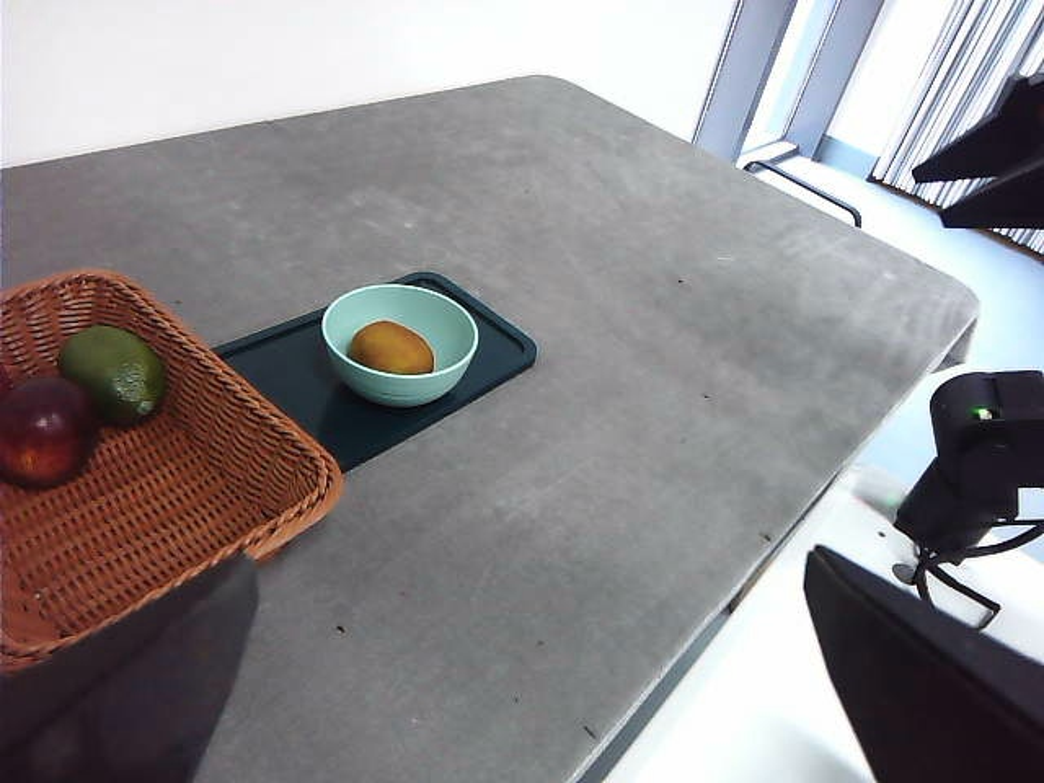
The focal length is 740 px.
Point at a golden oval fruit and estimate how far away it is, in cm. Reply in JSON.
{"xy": [392, 346], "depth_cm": 57.4}
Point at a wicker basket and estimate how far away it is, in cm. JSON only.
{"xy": [147, 472], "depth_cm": 48.9}
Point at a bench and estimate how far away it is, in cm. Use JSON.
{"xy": [620, 294], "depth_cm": 78.8}
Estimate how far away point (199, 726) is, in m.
0.105
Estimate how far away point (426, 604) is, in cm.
46.6
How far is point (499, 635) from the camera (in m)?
0.460
